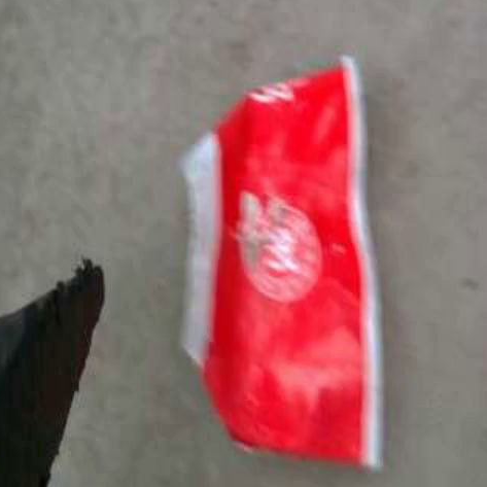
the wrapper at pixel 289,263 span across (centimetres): 9.4
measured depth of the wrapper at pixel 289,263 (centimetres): 25.1
